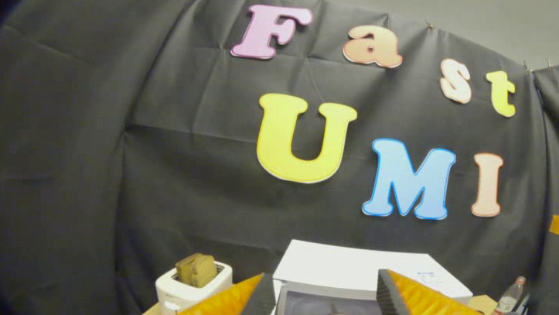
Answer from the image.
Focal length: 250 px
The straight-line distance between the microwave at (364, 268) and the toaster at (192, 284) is 0.411 metres.
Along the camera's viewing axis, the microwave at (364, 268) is 0.493 metres out.
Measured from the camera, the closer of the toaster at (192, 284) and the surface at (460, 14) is the toaster at (192, 284).
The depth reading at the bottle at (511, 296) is 0.379 metres.
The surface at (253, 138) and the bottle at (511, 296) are 1.080 metres apart.
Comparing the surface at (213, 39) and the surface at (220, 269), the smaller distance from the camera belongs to the surface at (220, 269).
